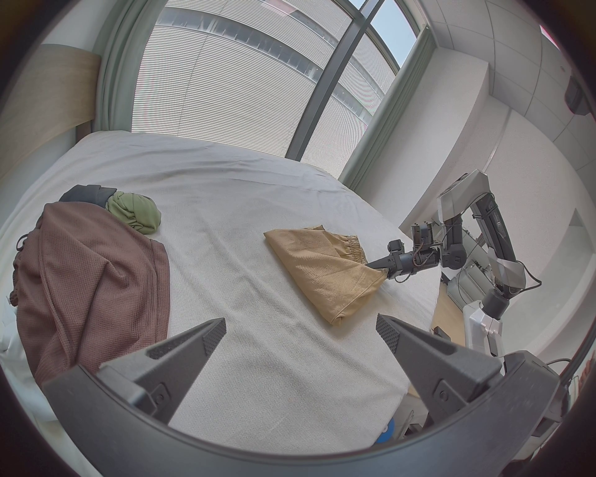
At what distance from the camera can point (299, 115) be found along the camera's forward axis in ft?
4.11

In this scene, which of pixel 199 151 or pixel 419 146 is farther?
pixel 419 146

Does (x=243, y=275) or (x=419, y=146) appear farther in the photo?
(x=419, y=146)

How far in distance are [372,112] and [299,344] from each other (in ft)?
7.32

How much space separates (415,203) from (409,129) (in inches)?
37.39

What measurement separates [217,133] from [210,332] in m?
1.36

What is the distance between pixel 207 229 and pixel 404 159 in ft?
7.32

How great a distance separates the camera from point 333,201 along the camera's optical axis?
2.765 feet

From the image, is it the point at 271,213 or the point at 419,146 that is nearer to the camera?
the point at 271,213

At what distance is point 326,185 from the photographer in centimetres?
106.8

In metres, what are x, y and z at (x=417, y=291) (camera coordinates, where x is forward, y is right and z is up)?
(0.504, 0.453, -0.197)

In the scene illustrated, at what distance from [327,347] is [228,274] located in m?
0.21

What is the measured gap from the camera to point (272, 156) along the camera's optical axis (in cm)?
115.8

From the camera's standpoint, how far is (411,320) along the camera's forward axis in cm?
36.5

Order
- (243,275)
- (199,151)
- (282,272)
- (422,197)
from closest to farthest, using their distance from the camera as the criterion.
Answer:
(243,275)
(282,272)
(199,151)
(422,197)

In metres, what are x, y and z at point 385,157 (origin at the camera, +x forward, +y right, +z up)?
(1.788, 1.136, 1.065)

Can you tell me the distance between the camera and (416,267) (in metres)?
0.34

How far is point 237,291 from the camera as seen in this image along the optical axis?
9.89 inches

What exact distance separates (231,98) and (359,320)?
4.742 ft

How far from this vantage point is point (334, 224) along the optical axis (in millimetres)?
607

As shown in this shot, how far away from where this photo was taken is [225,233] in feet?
1.10

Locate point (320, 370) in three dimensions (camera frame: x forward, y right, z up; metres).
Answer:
(0.199, 0.034, -0.197)

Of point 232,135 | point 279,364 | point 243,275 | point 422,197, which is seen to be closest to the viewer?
point 279,364
